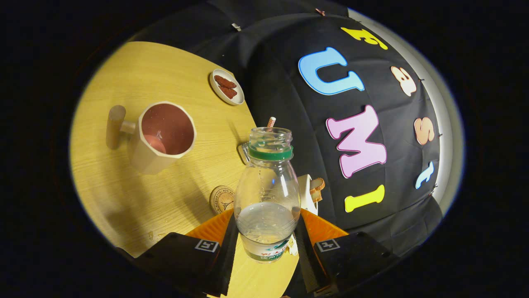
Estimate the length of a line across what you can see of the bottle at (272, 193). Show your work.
Physical size ≈ 5.0 cm
Edges: (236, 193), (300, 193)
Apparent size = 300 - 236 = 64 px
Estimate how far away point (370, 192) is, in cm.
60.9
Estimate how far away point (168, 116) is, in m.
0.15
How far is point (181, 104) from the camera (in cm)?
27.5
